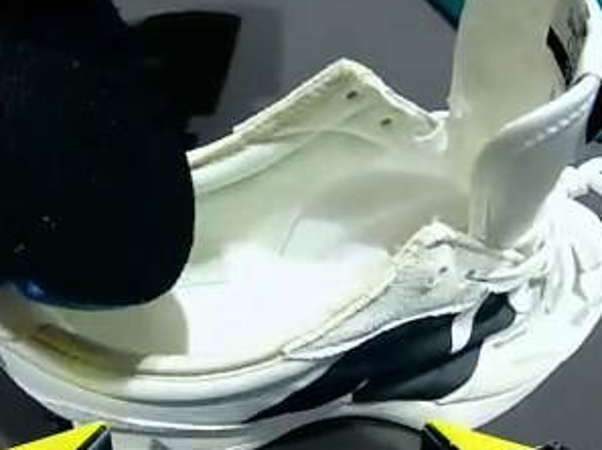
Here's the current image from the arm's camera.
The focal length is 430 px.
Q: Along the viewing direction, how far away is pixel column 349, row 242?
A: 7.1 in
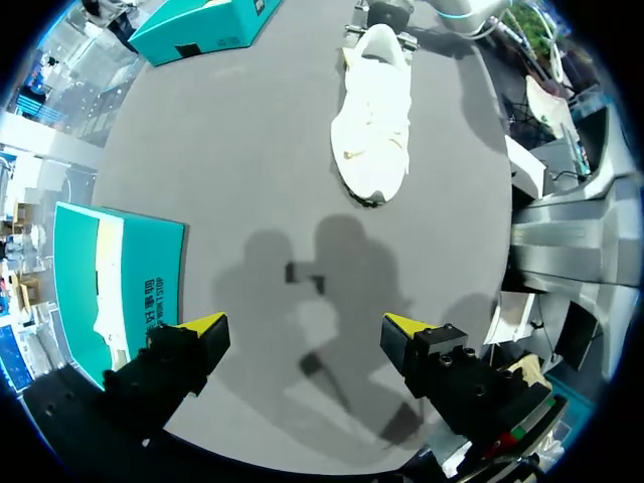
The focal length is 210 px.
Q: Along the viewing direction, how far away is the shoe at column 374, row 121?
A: 9.0 in
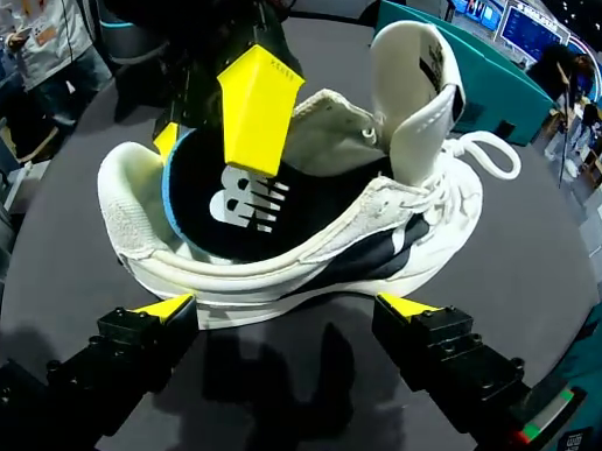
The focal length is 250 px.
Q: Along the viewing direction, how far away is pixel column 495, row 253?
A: 8.5 in
